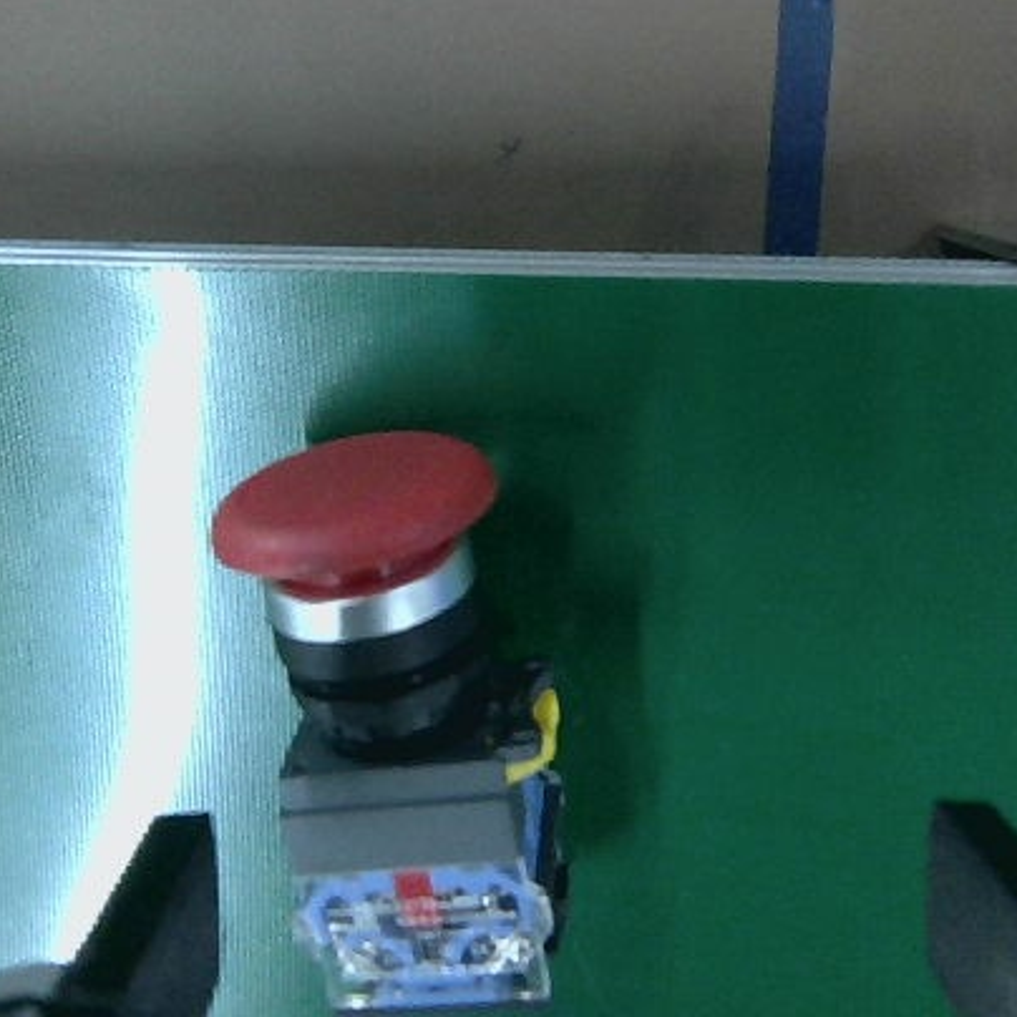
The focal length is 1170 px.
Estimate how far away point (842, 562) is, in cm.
17.2
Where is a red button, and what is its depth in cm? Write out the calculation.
Pixel: (353, 514)
Endpoints: (215, 543), (497, 486)
Apparent size = √((497 - 215)² + (543 - 486)²) = 288 px
True size ≈ 3.8 cm
Depth = focal length · true size / apparent size = 1170 · 3.8 / 288 = 15.4 cm
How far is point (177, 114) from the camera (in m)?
0.241
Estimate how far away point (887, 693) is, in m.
0.176
